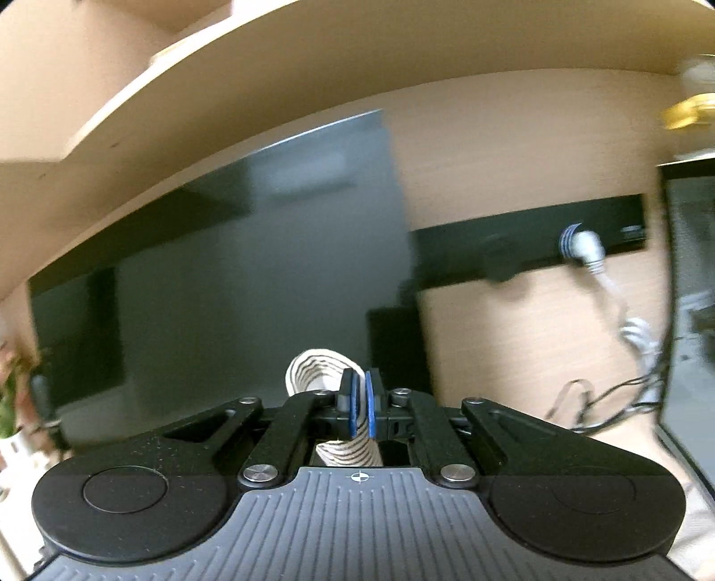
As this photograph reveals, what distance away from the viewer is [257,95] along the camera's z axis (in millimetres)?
322

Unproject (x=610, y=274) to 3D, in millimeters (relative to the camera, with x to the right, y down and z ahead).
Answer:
(359, -24, 376)

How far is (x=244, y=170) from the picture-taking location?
0.287 m

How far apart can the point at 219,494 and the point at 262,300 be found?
244 millimetres

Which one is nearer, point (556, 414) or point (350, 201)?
point (350, 201)

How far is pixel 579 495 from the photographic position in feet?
0.149

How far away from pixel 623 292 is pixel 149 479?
534 mm

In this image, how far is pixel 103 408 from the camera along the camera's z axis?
375 millimetres

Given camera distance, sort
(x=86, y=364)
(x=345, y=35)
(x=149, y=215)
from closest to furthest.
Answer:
1. (x=345, y=35)
2. (x=149, y=215)
3. (x=86, y=364)

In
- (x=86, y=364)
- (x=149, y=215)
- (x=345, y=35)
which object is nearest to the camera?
(x=345, y=35)

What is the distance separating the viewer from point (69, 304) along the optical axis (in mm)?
385

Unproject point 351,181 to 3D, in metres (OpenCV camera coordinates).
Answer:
(-0.003, -0.087, 0.257)

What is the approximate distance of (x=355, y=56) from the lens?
0.283 metres

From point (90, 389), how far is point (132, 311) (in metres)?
0.190

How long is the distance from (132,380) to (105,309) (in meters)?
0.101

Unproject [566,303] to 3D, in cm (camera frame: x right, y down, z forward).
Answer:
(29.1, 1.7, 40.1)

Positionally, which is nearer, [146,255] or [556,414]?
[146,255]

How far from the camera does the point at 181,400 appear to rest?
326mm

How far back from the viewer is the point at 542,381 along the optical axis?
42.7 centimetres

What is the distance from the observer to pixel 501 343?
17.10 inches

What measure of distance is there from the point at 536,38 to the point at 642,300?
15.01 inches

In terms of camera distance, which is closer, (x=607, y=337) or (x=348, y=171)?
(x=348, y=171)

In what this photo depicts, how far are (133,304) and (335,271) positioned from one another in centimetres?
25.7
